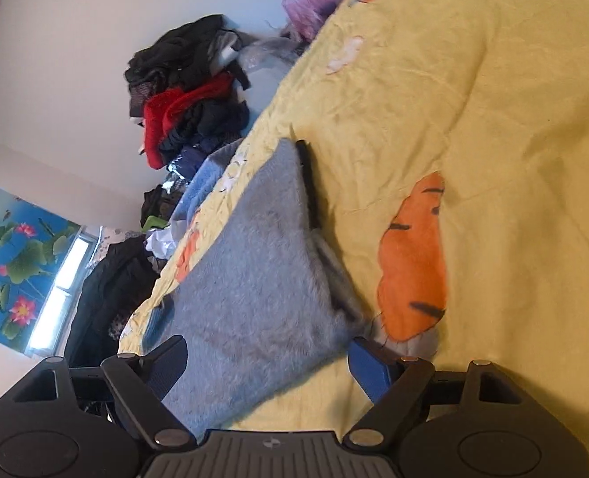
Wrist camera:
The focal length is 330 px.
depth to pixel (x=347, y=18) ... 39.9 cm
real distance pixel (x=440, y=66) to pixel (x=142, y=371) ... 23.8 cm
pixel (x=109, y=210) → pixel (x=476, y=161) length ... 315.6 cm
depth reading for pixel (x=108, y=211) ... 271.4 cm
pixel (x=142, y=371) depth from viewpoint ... 10.0 cm
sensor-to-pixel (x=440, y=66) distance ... 18.5 cm
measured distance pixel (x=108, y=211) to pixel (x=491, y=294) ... 317.5 cm
